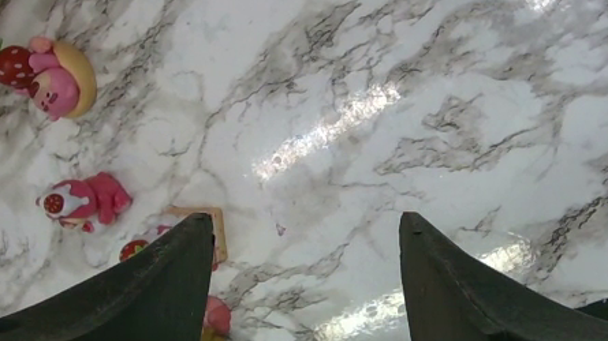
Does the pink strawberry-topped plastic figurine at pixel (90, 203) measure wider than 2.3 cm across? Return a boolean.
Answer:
True
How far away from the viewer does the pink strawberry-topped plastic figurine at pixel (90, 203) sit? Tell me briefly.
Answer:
About 38.0 cm from the camera.
